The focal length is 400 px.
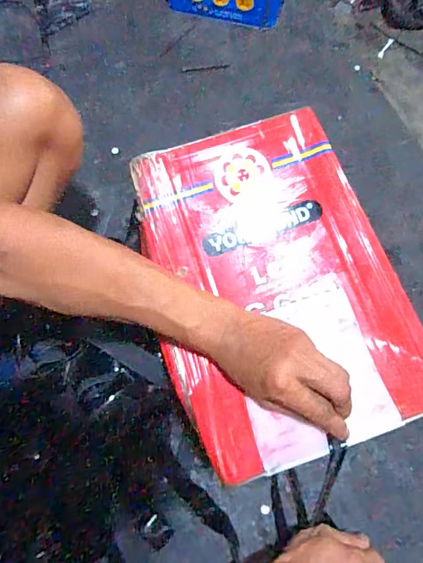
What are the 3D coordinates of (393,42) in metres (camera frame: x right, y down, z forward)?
(0.381, -0.499, 0.720)

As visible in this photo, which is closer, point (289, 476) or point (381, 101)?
point (289, 476)

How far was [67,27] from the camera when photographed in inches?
29.12

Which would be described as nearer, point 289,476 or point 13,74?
point 13,74

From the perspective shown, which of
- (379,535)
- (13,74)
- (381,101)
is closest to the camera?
(13,74)

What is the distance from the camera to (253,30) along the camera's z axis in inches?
28.21

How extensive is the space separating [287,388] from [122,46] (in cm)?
82.1

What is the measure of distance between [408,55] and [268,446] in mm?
774

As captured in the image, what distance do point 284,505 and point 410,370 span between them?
11.67 inches

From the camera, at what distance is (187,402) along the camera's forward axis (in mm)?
433

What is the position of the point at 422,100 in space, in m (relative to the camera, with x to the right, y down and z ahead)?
(0.422, -0.365, 0.713)

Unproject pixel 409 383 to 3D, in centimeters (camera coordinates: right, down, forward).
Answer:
(19.3, 8.9, 40.9)

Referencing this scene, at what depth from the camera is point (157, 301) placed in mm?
376

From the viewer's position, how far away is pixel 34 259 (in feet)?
1.081

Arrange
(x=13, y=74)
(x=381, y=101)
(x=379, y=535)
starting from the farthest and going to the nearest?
1. (x=381, y=101)
2. (x=379, y=535)
3. (x=13, y=74)

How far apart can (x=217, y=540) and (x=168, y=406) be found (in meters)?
0.169

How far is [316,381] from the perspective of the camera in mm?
358

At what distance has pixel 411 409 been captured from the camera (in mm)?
403

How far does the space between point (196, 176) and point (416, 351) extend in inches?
11.54

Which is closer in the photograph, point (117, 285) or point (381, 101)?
point (117, 285)

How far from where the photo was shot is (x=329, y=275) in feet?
1.441

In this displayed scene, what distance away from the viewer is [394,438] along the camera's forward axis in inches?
24.13
